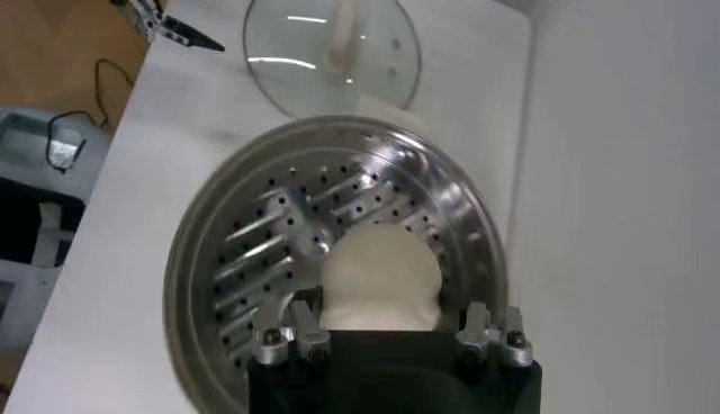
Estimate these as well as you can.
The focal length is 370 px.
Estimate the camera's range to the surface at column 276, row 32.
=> I'd estimate 57.1 cm.
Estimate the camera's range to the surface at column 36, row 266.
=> I'd estimate 83.9 cm.
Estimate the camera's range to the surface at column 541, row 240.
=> I'd estimate 55.1 cm.
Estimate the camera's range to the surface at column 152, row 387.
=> I'd estimate 44.6 cm.
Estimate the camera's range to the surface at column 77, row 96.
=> I'd estimate 113.8 cm.
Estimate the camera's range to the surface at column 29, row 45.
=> I'd estimate 113.3 cm.
